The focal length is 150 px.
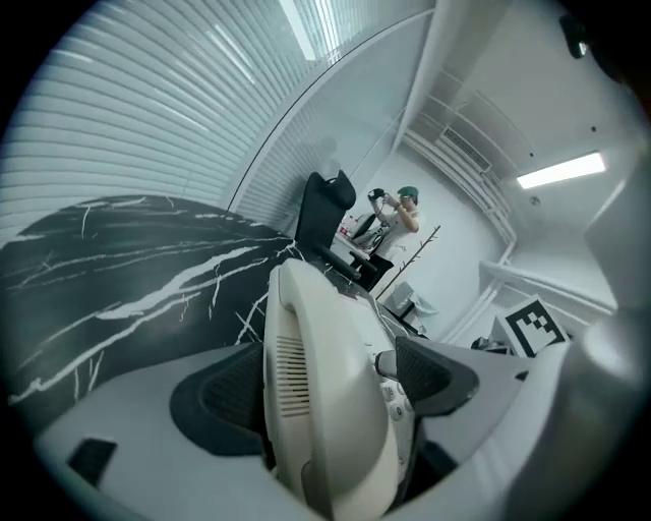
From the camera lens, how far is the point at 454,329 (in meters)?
2.275

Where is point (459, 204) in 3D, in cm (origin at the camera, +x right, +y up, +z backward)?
(235.3, 102.8, -210.0)

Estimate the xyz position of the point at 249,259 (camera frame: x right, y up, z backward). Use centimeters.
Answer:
(-14.0, 0.4, -26.7)

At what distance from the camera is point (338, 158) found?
0.896 m

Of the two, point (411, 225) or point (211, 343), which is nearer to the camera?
point (211, 343)

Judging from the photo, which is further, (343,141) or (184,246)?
(343,141)

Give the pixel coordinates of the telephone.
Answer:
(327, 408)

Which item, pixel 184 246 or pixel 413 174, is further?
pixel 413 174

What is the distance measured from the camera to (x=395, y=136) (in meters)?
1.624

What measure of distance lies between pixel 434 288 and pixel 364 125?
2.680 meters

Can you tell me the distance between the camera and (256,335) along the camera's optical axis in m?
0.151

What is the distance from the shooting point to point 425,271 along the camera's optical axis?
7.786 ft

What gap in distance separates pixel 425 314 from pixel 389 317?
236.2cm

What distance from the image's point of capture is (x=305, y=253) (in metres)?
0.506

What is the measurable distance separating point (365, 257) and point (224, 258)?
1.255m

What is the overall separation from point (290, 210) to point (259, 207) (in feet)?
0.866

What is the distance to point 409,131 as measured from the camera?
1751 millimetres

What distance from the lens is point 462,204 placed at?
2087 mm
